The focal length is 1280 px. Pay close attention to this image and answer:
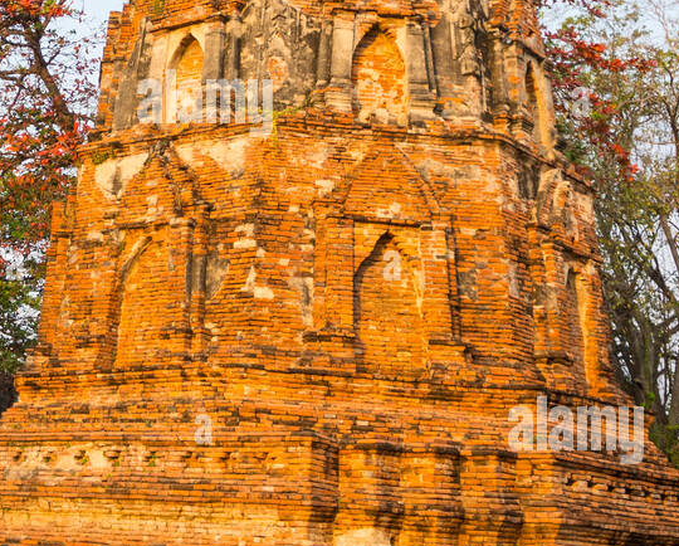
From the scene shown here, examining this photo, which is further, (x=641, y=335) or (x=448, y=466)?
(x=641, y=335)

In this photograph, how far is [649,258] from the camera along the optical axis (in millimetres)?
25390

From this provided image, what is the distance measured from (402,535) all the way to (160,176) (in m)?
5.56

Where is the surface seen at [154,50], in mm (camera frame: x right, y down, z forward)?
(-2519, -3021, 17118)

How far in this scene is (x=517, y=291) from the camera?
52.7ft

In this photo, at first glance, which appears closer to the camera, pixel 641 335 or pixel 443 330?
pixel 443 330

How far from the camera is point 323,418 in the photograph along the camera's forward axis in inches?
552

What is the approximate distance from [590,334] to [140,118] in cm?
670

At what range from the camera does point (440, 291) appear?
50.5 feet

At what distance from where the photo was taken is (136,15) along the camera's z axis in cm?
1792

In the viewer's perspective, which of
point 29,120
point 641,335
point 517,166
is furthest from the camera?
point 641,335

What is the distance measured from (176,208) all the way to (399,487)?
179 inches

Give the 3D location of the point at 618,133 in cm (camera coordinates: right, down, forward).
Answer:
(534, -270, 2520)

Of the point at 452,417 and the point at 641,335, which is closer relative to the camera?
the point at 452,417

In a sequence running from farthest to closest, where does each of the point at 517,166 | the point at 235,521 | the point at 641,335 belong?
the point at 641,335 → the point at 517,166 → the point at 235,521

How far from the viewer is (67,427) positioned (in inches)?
579

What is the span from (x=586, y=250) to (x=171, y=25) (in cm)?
645

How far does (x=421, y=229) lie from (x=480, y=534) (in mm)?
3946

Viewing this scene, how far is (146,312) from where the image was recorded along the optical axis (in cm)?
1563

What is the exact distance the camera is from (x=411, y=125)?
16060mm

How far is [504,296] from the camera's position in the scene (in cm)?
1573

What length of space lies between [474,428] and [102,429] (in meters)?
4.13

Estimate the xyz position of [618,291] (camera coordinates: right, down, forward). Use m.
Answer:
(5.25, 0.31, 25.09)
